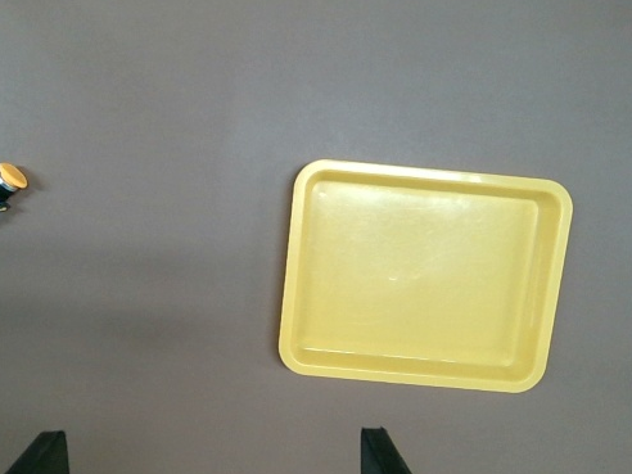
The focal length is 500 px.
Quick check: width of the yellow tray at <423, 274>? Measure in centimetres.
I'd estimate 33 cm.
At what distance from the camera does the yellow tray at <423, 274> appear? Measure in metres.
0.63 m.
